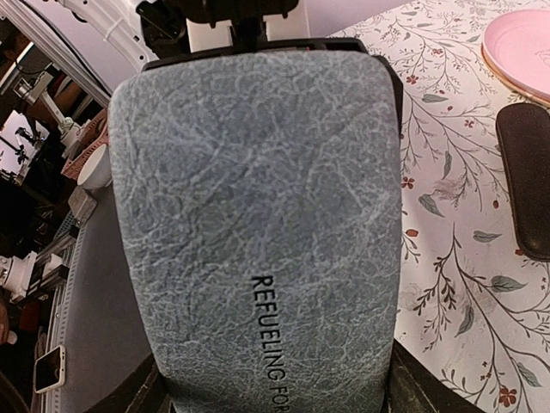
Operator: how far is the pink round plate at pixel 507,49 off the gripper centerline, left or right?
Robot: 294 millimetres right
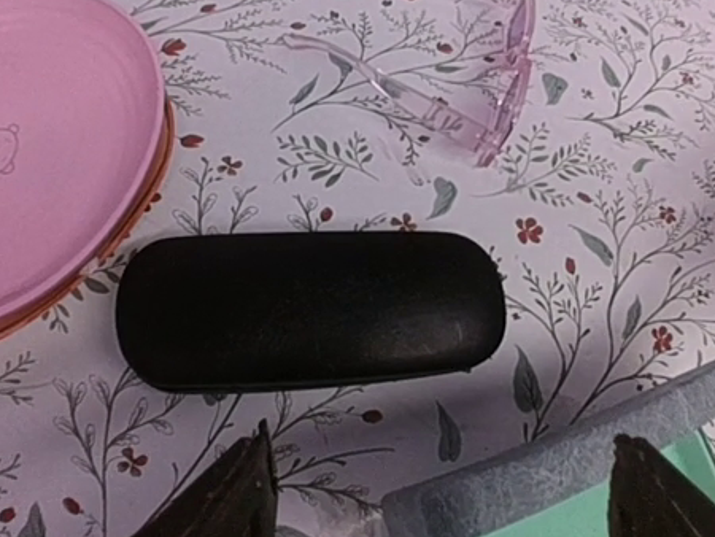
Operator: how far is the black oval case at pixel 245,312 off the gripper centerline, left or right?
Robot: 73 millimetres left
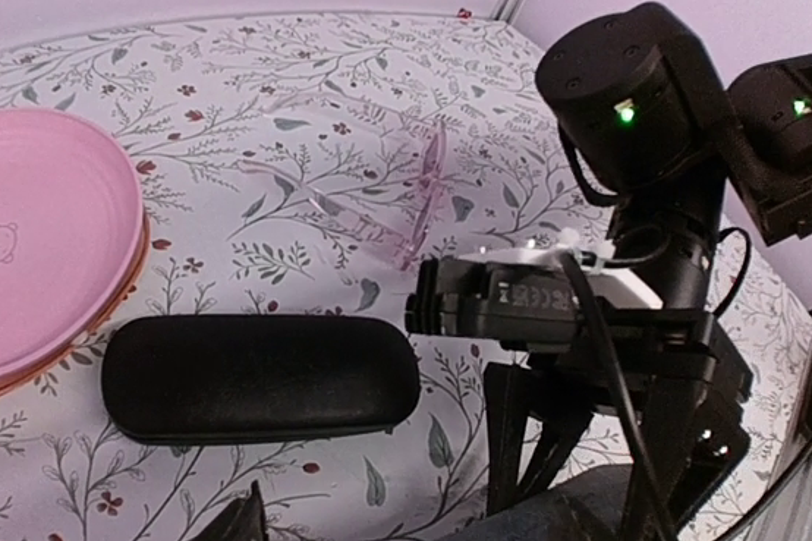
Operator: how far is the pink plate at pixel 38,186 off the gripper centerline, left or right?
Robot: 230 millimetres left
